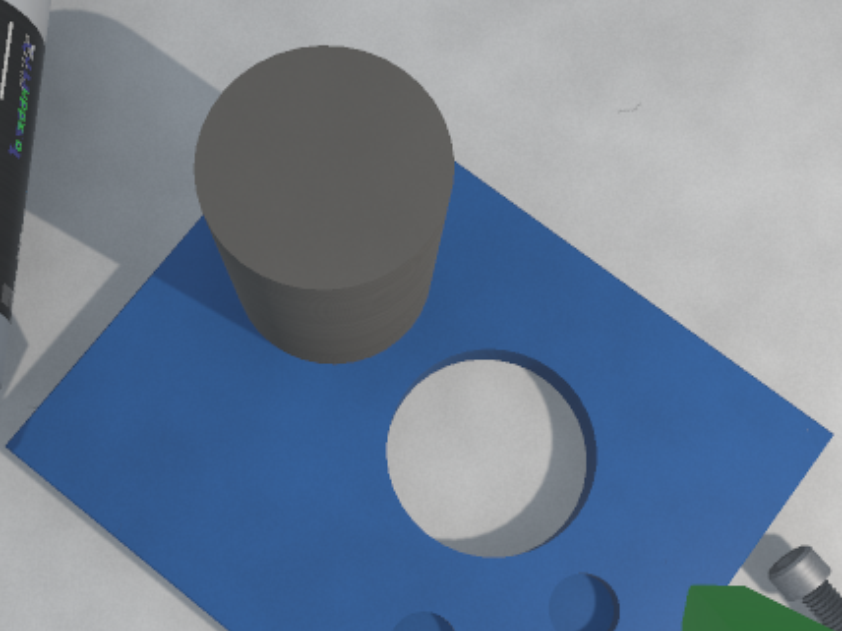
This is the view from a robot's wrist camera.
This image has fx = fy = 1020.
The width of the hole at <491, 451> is 2.0 inches.
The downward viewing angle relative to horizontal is 74 deg.
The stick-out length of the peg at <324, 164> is 2.5 inches.
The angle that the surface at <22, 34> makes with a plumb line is 16 deg.
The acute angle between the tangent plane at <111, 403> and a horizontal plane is 0 deg.
